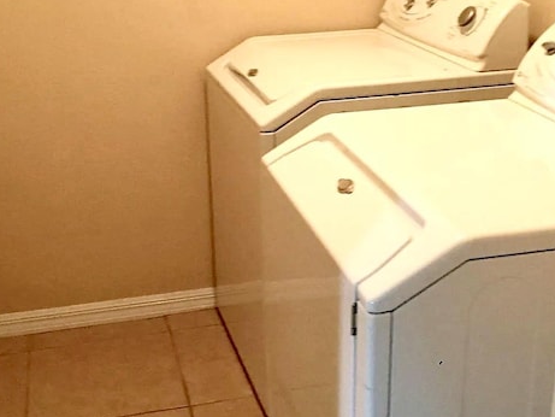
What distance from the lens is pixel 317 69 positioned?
88.1 inches

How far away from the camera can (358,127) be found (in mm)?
1723

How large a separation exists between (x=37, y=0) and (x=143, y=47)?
0.35 meters

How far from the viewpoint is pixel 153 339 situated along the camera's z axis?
2.73 metres

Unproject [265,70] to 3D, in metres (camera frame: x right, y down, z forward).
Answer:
(-0.03, -0.39, 2.28)

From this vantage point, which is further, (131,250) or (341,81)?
(131,250)

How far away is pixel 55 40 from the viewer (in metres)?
2.51

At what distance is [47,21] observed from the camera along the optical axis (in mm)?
2485

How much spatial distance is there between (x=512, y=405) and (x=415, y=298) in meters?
0.27

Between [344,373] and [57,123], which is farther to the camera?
[57,123]

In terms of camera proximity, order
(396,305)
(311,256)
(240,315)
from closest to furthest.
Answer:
(396,305) → (311,256) → (240,315)

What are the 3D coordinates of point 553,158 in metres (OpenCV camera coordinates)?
(0.52, -0.09, 1.52)

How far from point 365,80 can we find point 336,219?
2.51ft

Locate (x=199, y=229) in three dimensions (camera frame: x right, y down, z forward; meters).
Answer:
(-0.27, 0.07, 2.83)

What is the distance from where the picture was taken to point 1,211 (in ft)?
8.66

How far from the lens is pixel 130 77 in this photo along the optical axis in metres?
2.60

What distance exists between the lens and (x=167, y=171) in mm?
2730

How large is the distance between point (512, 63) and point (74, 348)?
64.4 inches

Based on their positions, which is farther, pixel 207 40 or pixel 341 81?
pixel 207 40

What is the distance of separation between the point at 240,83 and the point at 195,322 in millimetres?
902

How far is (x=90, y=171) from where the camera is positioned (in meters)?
2.67

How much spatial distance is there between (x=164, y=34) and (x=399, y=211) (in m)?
1.45

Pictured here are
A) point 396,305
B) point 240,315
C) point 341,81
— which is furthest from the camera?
point 240,315
